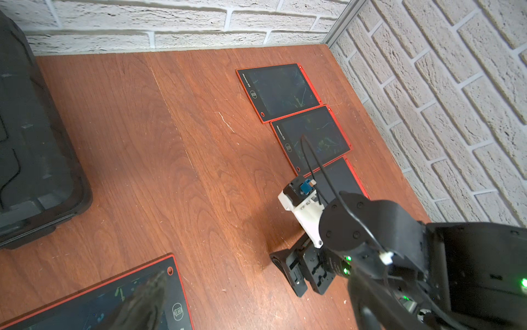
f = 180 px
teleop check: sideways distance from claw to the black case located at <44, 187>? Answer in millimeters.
Left 226 mm.
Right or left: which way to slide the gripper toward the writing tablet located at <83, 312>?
Left.
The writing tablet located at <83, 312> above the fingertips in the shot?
No.
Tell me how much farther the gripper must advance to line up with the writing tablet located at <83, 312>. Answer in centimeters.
6.5 cm.
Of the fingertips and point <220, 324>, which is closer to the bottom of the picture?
Point <220, 324>.
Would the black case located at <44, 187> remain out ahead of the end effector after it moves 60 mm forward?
Yes.
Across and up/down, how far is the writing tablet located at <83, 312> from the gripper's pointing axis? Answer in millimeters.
Left 218 mm; down 160 mm.
